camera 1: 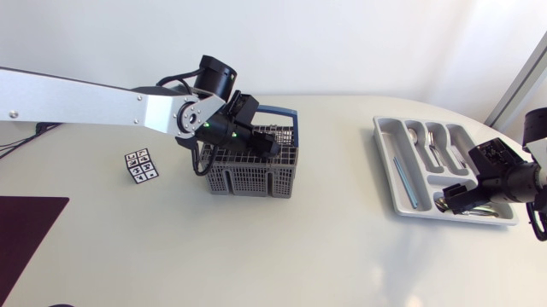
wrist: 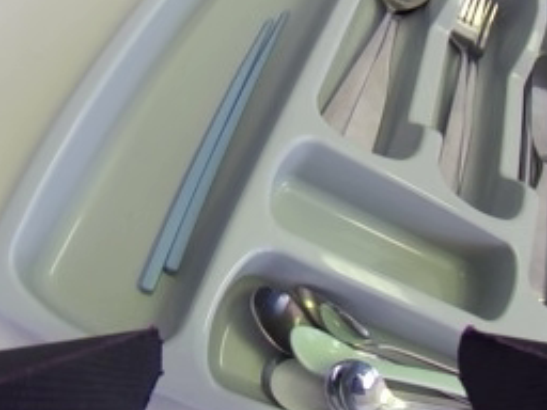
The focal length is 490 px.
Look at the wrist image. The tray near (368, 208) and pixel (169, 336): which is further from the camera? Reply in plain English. The more distant is the tray near (368, 208).
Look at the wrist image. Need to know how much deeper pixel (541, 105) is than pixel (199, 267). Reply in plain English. Pixel (541, 105) sits 12.7 centimetres further back.
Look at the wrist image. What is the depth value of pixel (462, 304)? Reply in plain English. It's about 22.7 centimetres away.
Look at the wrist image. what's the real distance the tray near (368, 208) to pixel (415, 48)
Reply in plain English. Estimated: 12.9 centimetres.
